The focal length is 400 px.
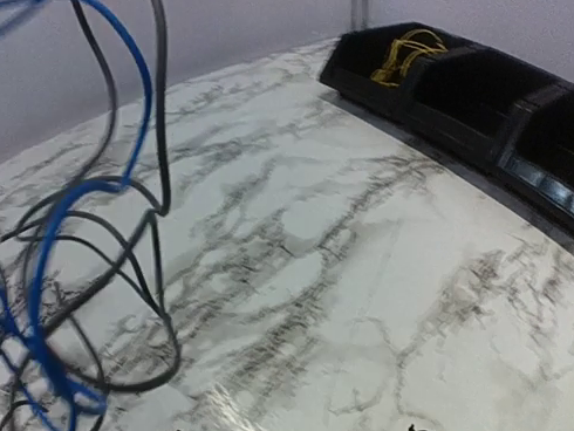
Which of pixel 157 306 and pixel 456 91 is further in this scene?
pixel 456 91

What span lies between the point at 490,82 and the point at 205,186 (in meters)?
0.366

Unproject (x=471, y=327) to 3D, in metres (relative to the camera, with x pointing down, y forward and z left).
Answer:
(0.071, 0.232, -0.121)

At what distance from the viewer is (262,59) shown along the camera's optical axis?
2.020 feet

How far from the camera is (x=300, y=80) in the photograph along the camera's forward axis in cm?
53.5

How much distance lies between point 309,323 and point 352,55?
352mm

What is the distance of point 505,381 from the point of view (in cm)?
20.1

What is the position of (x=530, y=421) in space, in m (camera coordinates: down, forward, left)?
(0.117, 0.179, -0.143)

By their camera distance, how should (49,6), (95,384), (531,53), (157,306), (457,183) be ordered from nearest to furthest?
(95,384) → (157,306) → (457,183) → (49,6) → (531,53)

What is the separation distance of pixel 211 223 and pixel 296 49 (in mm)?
441

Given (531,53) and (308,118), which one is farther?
(531,53)

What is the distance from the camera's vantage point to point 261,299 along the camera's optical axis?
0.862 feet

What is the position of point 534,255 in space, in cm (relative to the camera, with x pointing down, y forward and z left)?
(2.9, 27.3, -19.8)

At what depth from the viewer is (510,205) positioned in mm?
318

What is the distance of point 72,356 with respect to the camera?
233mm

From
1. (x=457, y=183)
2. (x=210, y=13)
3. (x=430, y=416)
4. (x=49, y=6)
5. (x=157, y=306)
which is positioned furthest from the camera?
(x=210, y=13)

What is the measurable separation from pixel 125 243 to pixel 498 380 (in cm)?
29.6

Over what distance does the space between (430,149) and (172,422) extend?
0.342 meters

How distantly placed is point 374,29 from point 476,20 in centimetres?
21.9

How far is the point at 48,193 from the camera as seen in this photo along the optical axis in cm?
38.1

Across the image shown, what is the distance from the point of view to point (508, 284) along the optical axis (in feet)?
0.835

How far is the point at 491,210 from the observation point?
1.033 ft

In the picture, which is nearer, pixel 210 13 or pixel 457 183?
pixel 457 183
